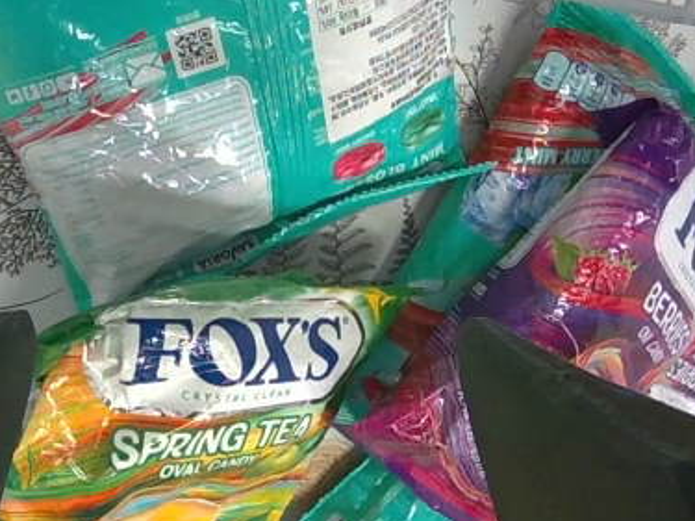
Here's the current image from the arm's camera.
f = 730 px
Query: If you faced the camera, which of your ears, right or left, would be nearer to the purple bag at x=636, y=273?
Result: Left.
Query: If the photo were rotated a quarter turn clockwise, would the purple bag at x=636, y=273 end up nearer the top or bottom?
Result: Bottom.
Query: If the camera panned right, would the teal bag at x=210, y=32's distance from the centre of the view grow?
Result: Yes.
